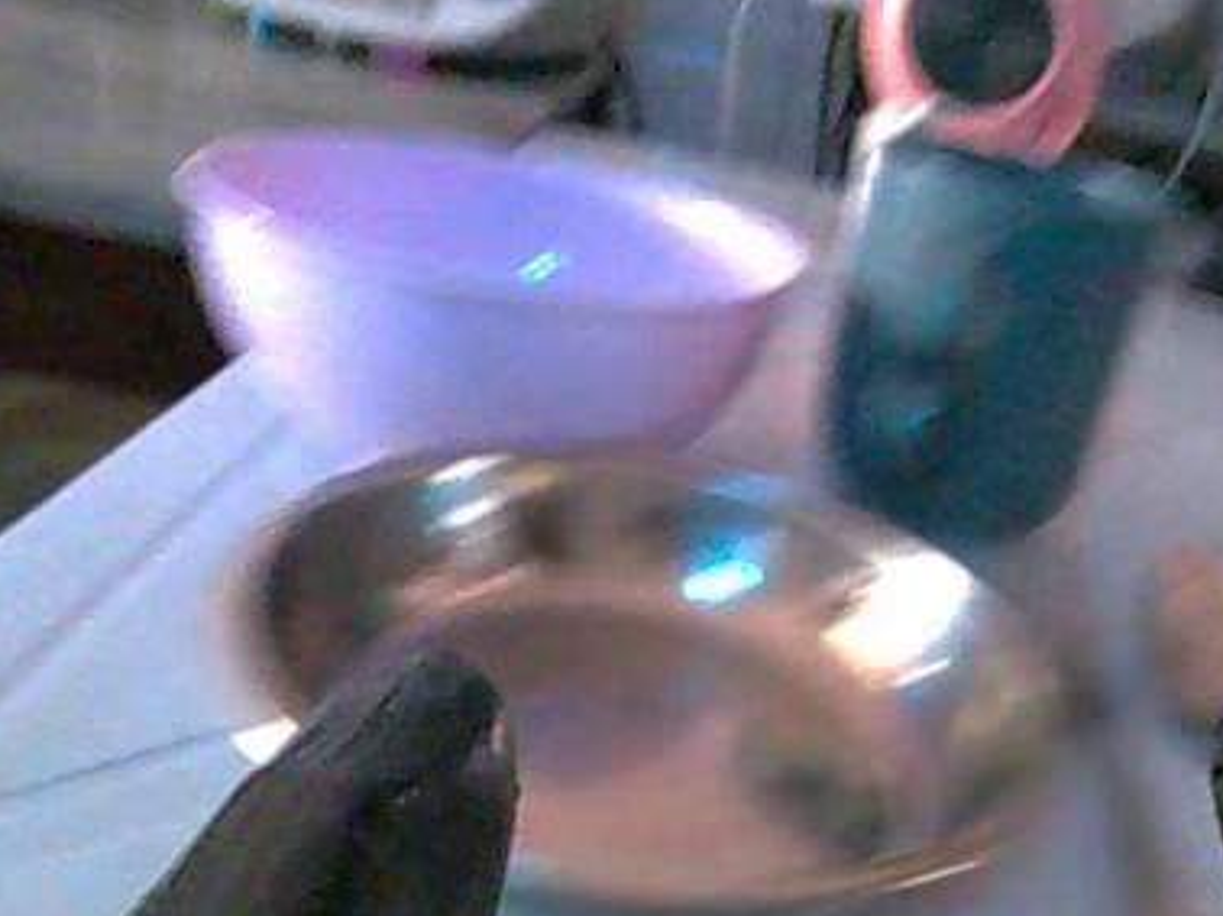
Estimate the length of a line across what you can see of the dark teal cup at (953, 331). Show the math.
True size ~ 7.0 cm
Edges: (841, 289), (1108, 390)
Size in pixels = sqrt((1108 - 841)**2 + (390 - 289)**2) = 285 px
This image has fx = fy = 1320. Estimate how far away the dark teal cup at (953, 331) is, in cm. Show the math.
Depth = focal length * true size / size in pixels = 1320 * 7.0 / 285 = 32.4 cm
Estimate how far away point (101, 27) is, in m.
0.737
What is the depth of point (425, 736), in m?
0.083
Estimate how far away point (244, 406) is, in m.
0.335
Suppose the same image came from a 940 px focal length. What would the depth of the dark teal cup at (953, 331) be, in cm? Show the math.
Depth = focal length * true size / size in pixels = 940 * 7.0 / 285 = 23.1 cm
